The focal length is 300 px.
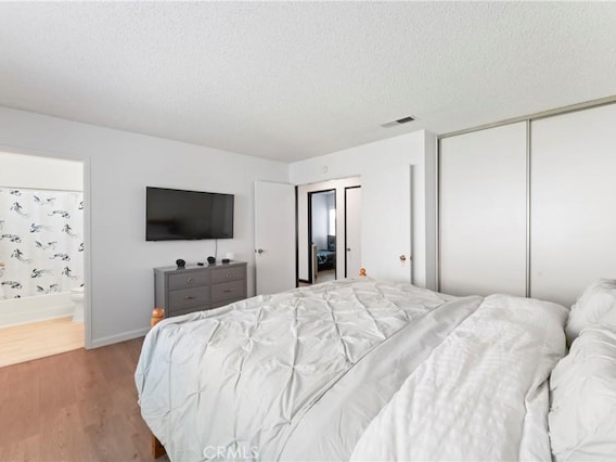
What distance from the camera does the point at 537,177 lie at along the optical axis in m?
2.78

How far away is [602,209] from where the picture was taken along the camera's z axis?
8.02 feet

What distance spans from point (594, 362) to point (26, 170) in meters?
5.82

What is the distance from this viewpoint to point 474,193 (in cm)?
321

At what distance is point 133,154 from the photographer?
3542 mm

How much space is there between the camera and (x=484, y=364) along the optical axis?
1.10 meters

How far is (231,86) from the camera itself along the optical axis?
91.0 inches

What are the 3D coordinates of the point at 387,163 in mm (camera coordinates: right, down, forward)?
(1010, -849, 3675)

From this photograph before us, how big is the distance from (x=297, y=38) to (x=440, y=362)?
180cm

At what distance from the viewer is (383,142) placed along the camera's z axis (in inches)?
146

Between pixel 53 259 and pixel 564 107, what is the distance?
20.9 feet

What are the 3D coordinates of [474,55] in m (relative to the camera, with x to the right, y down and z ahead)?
(1.06, -1.11, 1.83)

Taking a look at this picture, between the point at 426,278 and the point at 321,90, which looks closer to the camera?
the point at 321,90

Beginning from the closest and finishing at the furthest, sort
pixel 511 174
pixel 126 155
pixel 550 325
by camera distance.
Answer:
pixel 550 325
pixel 511 174
pixel 126 155

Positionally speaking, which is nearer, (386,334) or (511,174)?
(386,334)

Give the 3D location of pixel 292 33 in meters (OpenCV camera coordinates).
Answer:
(-0.08, -1.10, 1.66)

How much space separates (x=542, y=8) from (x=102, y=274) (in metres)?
4.19

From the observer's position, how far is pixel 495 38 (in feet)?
5.42

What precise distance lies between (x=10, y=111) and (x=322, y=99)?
9.35ft

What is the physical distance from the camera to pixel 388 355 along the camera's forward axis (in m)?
1.29

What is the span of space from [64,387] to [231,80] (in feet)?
8.94

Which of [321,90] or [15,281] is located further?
[15,281]

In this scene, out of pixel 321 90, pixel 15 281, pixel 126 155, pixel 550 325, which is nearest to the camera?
pixel 550 325
